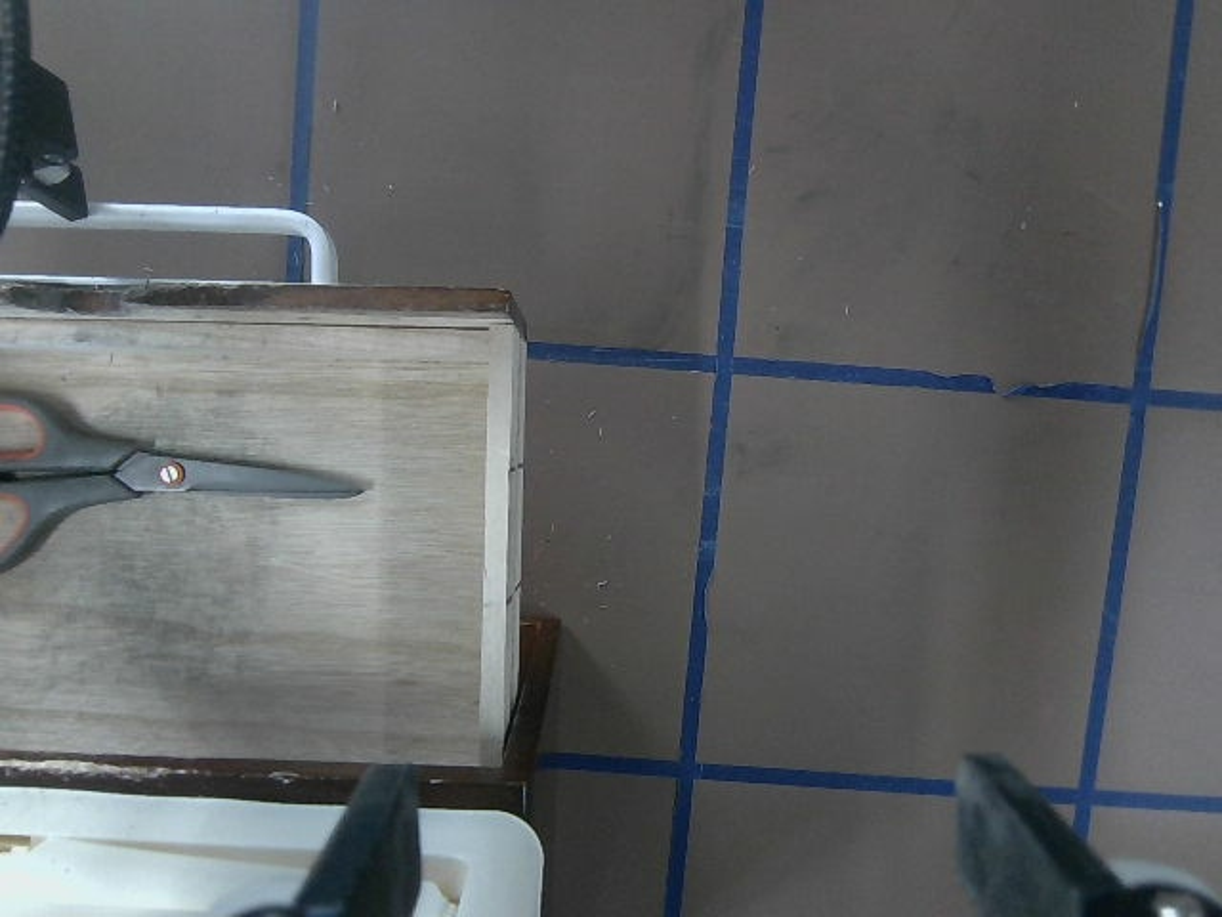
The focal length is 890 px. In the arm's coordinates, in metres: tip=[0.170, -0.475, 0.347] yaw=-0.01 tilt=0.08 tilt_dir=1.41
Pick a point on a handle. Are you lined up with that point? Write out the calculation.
Handle: at (41, 505)
Spot straight below the gripper: (635, 545)
Gap right in the image ≈ -0.216 m
Gap up in the image ≈ 0.043 m
Image right, in the arm's axes = (cos(yaw), sin(yaw)) = (cos(-0.01), sin(-0.01)) = (1.000, -0.010)
Image up, in the arm's axes = (-sin(yaw), cos(yaw)) = (0.010, 1.000)
Move = gap right · image right + gap up · image up = -0.216 · (1.000, -0.010) + 0.043 · (0.010, 1.000) = (-0.216, 0.045) m
Goal = tip + move = (0.170, -0.475) + (-0.216, 0.045) = (-0.046, -0.430) m
Length of the move = √((-0.216)² + 0.045²) = 0.221 m
Lined up (within 0.02 m)? 0.221 ≥ 0.02, so no
